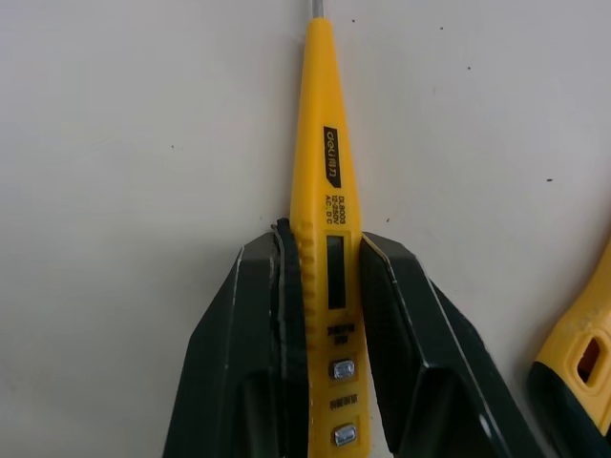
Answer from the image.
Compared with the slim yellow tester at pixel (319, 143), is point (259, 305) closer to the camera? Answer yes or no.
yes
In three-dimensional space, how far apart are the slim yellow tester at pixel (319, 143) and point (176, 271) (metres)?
0.049 m
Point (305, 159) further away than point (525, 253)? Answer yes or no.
no
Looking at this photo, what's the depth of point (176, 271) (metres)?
0.097 m
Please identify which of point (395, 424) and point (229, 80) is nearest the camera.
point (395, 424)
